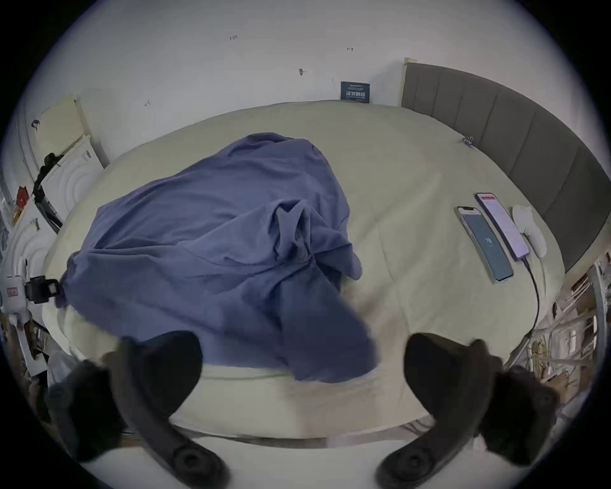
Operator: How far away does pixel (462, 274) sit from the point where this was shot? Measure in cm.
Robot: 16.9 centimeters.
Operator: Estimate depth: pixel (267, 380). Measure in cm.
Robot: 12.7 centimeters.
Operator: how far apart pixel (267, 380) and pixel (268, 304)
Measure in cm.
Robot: 8.3 centimeters.
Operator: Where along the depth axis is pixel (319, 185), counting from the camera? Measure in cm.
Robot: 28.7 centimeters.
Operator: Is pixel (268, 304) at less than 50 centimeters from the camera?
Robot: Yes.
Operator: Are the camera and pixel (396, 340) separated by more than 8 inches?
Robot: No.
